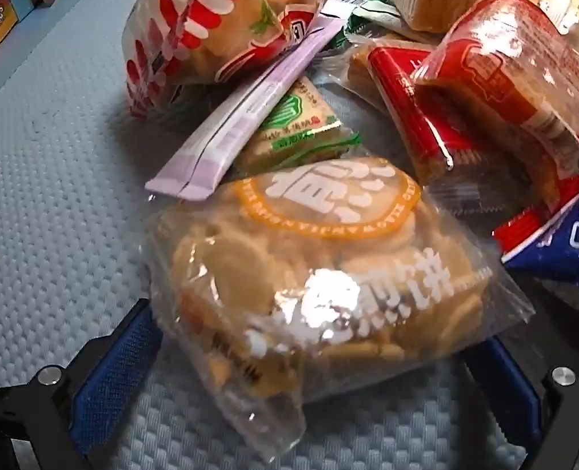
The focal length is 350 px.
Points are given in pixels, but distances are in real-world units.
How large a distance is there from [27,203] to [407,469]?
18.9cm

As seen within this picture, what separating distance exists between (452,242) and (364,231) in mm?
25

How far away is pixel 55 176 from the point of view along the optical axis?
0.14 metres

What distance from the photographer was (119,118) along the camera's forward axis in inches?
6.22

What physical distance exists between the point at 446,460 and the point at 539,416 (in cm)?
4.2

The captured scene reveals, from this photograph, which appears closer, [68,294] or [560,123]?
[560,123]

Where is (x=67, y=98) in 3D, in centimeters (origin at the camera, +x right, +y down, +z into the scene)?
(-13.6, -7.9, 17.1)

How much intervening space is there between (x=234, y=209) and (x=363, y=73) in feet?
0.31

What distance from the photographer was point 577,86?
0.269 feet

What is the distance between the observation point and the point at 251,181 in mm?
102

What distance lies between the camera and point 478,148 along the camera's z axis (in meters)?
0.10

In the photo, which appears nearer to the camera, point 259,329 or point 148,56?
point 259,329

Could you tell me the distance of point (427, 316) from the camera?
0.08 m

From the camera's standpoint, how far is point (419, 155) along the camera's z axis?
103 millimetres

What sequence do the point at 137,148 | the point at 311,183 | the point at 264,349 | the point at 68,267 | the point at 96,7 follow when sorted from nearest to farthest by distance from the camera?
1. the point at 264,349
2. the point at 311,183
3. the point at 68,267
4. the point at 137,148
5. the point at 96,7

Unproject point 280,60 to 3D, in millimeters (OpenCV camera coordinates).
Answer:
(-4, -71, 131)

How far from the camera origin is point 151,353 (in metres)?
0.10

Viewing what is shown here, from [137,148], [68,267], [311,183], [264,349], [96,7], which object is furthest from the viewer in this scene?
[96,7]

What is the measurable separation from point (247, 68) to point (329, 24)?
0.06 m

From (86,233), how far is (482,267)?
14.2cm

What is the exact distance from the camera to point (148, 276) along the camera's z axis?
119mm

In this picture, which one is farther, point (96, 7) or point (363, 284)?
point (96, 7)

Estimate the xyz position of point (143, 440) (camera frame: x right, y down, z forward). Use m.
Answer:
(-0.047, 0.066, 0.092)
